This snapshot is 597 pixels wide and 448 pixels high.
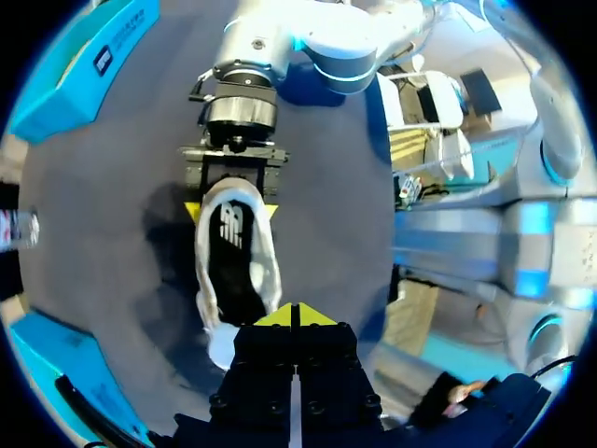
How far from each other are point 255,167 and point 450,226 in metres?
0.596

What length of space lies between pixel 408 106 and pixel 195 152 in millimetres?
2280

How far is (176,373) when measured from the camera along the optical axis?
0.789 ft

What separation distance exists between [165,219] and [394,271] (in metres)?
1.056

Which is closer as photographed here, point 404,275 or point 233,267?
point 233,267

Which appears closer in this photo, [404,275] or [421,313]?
[404,275]

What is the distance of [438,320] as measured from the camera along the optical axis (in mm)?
1650

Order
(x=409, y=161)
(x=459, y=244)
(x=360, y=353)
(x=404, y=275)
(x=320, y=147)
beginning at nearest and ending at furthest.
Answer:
(x=320, y=147) < (x=360, y=353) < (x=459, y=244) < (x=404, y=275) < (x=409, y=161)

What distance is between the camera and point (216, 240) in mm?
240

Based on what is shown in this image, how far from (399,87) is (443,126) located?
1.283 meters

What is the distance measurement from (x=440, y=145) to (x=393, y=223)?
1733 millimetres

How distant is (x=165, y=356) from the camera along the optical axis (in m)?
0.236

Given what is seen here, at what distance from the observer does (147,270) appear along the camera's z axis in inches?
9.27

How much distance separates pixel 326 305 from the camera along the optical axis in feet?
1.127

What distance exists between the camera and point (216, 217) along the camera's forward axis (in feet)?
0.775

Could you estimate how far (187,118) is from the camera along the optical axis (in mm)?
250

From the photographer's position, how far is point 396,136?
1.476 meters

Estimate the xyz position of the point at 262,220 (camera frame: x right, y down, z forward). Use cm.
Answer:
(-3.7, -0.9, 21.2)

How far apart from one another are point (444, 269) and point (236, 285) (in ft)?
2.176

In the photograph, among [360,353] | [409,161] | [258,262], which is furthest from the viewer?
[409,161]

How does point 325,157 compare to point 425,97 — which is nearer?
point 325,157

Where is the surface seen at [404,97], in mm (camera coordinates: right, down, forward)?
(1181, -1439, 1569)

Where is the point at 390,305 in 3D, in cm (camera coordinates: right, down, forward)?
(79.0, 64.9, 144.1)
